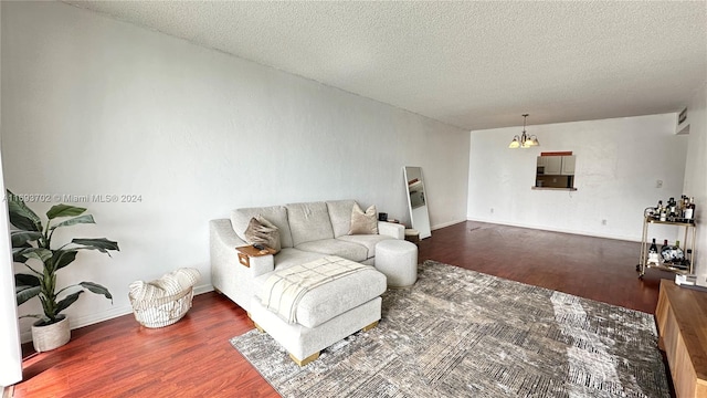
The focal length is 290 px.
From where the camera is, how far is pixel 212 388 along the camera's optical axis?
5.71ft

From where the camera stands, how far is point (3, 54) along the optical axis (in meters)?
2.02

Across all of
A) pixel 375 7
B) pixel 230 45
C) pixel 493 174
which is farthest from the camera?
pixel 493 174

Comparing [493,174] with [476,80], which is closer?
[476,80]

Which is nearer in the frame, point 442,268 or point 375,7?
point 375,7

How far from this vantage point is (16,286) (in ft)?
6.28

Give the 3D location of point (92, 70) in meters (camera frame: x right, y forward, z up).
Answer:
(-2.14, 2.36, 1.06)

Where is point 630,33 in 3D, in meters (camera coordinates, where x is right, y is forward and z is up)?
(2.37, 2.46, 1.42)

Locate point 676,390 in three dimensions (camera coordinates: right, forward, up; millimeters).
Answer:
(1810, 1611, -1074)

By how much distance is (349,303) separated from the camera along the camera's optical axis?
2.15 metres

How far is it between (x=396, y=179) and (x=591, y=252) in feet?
11.9

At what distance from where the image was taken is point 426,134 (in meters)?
6.24

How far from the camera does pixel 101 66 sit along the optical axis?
2398mm

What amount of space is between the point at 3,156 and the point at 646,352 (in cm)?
491

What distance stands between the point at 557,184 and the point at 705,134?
3410 millimetres

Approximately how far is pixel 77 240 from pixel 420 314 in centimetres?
276

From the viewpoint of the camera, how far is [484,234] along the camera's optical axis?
6.26 meters

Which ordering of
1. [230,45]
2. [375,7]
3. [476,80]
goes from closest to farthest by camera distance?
[375,7], [230,45], [476,80]

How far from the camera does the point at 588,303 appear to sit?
2961 mm

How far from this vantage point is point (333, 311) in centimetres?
203

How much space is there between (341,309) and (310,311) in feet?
0.90

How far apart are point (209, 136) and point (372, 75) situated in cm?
211

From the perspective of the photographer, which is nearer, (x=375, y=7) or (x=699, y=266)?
(x=375, y=7)
